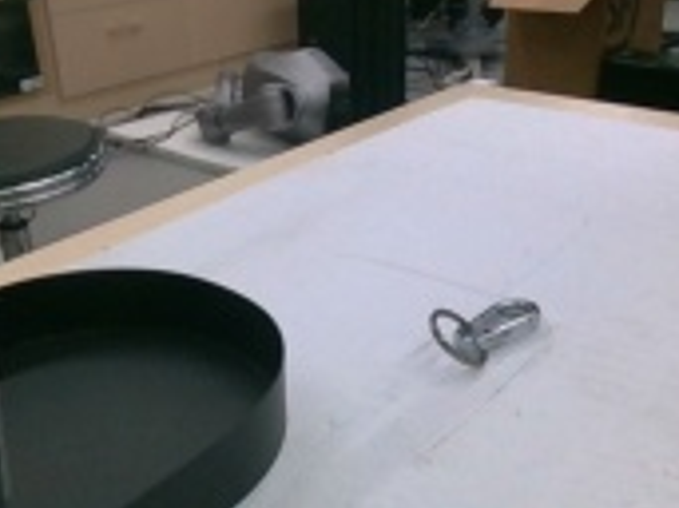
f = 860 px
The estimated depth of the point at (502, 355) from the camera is 0.37 meters.
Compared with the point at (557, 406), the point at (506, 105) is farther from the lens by 0.39 meters.
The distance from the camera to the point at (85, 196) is 2.34 meters.
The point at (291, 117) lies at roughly 2.53 meters from the camera.
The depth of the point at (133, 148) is 2.69 meters.
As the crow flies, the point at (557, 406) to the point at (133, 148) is 2.49 meters.
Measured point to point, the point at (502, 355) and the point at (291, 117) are 2.21 meters apart.
